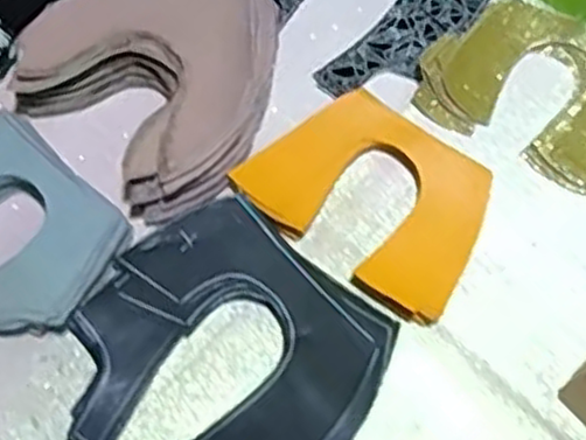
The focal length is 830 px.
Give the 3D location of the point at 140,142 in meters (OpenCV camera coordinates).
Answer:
(-0.105, -0.053, 0.569)

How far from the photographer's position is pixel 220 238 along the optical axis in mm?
568

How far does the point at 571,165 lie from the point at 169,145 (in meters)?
0.287

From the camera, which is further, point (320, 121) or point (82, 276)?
point (320, 121)

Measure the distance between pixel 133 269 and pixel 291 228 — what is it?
113mm

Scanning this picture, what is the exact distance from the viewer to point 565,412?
1.803 feet

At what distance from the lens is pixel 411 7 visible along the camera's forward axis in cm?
65.9

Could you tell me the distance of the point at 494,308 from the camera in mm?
575

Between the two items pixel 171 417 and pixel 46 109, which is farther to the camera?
pixel 46 109

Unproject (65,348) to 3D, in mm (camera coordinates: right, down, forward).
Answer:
(-154, 87, 561)

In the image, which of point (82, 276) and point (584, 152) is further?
point (584, 152)

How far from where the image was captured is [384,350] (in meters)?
0.543

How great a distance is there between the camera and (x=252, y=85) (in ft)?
1.922

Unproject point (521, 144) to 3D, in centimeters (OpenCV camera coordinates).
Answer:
(17.1, -5.7, 63.0)

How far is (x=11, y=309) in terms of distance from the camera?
0.530 m

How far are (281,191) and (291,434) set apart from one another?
16.9 centimetres

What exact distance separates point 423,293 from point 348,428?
10.5 centimetres

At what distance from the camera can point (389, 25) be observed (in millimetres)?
656

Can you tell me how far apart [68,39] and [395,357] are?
0.320 m

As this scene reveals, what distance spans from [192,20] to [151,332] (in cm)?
22.4

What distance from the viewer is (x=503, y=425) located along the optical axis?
54.7cm
